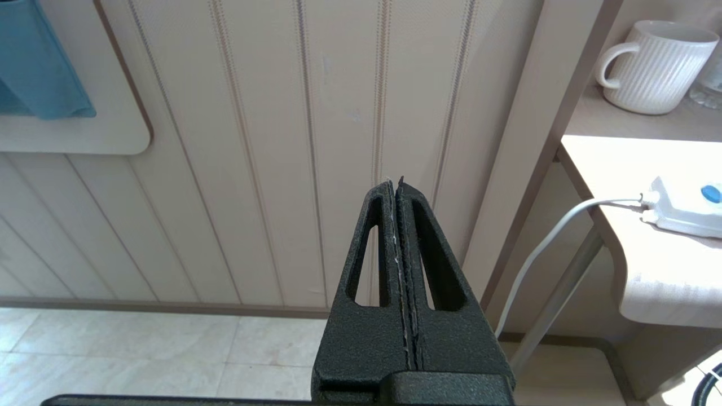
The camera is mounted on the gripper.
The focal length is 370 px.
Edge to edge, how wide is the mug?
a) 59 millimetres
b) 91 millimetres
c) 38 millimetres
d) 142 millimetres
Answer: b
